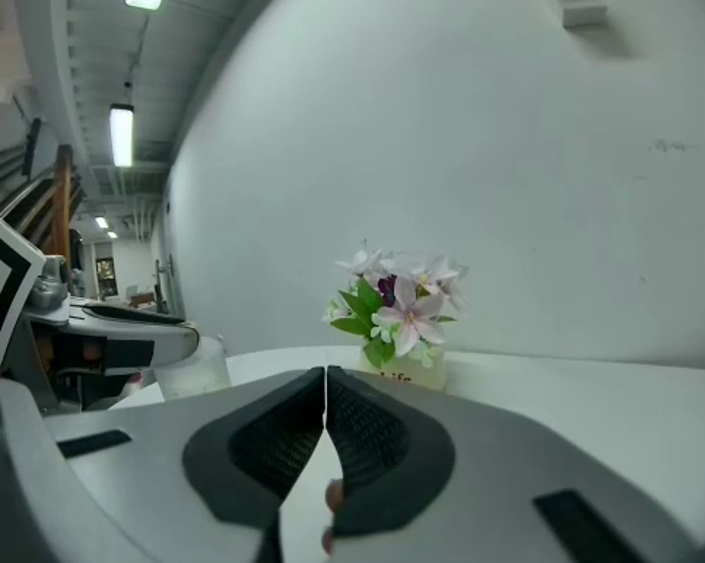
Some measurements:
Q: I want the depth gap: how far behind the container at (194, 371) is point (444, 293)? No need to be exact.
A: The front-to-back separation from the container at (194, 371) back to point (444, 293) is 3 inches.
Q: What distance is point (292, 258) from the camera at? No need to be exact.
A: The camera is separated from point (292, 258) by 25 inches.
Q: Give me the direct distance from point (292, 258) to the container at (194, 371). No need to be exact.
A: The estimated distance from the container at (194, 371) to point (292, 258) is 21 inches.
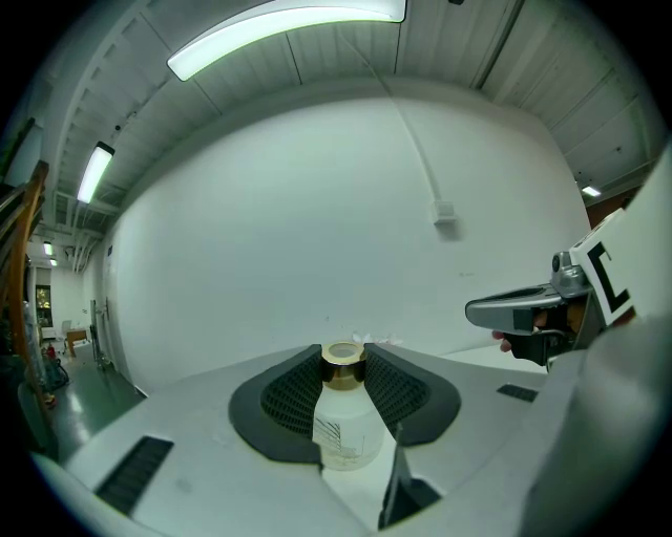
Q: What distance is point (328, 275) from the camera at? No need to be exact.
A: The camera is separated from point (328, 275) by 23 inches.
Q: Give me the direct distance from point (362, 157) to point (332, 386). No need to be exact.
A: The estimated distance from point (332, 386) to point (362, 157) is 32 inches.
